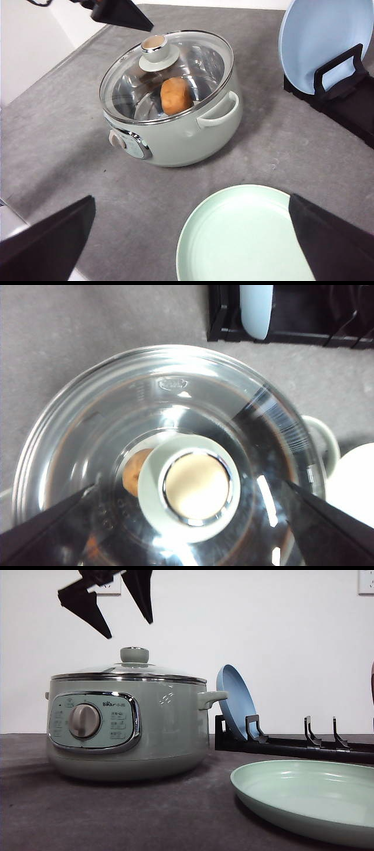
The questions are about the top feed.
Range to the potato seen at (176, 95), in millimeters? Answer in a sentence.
Looking through the camera, the potato seen at (176, 95) is about 475 millimeters away.
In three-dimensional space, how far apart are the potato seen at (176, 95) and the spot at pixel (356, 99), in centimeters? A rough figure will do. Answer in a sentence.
The potato seen at (176, 95) and the spot at pixel (356, 99) are 32 centimeters apart.
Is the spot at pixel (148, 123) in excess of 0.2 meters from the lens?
yes
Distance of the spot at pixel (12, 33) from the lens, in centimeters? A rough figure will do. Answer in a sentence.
The estimated depth of the spot at pixel (12, 33) from the camera is 128 centimeters.
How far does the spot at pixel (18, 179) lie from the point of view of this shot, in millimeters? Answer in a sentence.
Relative to the camera, the spot at pixel (18, 179) sits at a depth of 579 millimeters.
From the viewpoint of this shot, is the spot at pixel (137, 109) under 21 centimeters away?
no
